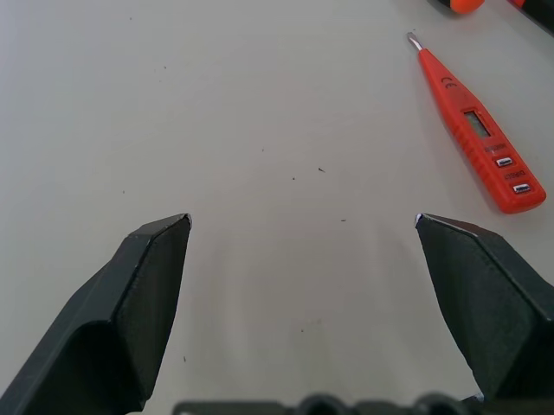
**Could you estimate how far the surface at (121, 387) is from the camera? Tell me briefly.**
2.6 in, roughly.

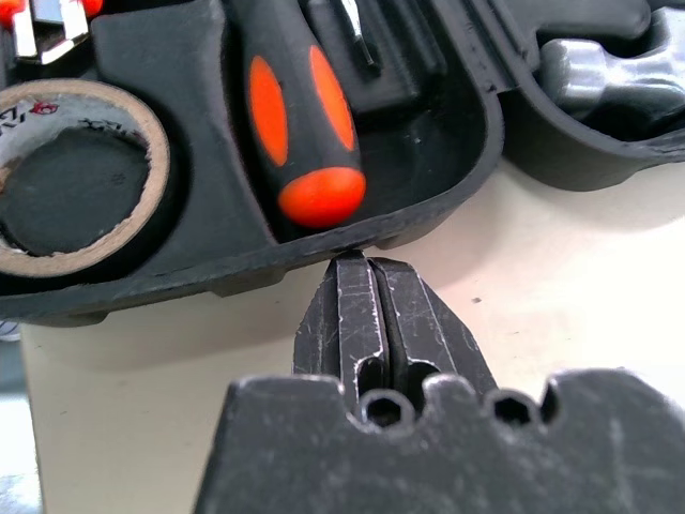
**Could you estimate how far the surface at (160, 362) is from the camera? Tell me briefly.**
4.3 in, roughly.

